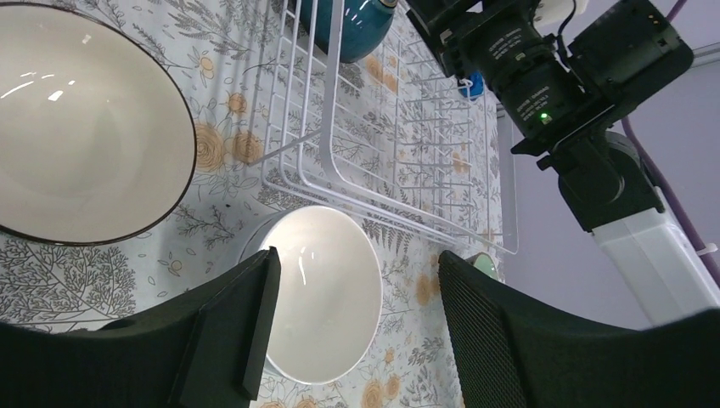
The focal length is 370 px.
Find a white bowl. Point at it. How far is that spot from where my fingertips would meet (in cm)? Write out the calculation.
Where the fingertips would meet: pixel (356, 254), depth: about 14.9 cm
White bowl: pixel (98, 132), depth: about 23.3 cm
Ahead = object depth - fingertip depth = 23.3 - 14.9 = 8.4 cm
Right of the fingertips: about -16.7 cm
Down from the fingertips: about -6.7 cm
Total distance = sqrt(ahead^2 + right^2 + down^2) = sqrt(8.4^2 + (-16.7)^2 + (-6.7)^2) = 19.9 cm
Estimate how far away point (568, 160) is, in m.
0.290
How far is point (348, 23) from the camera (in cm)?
36.3
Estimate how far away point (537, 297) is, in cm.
83.9
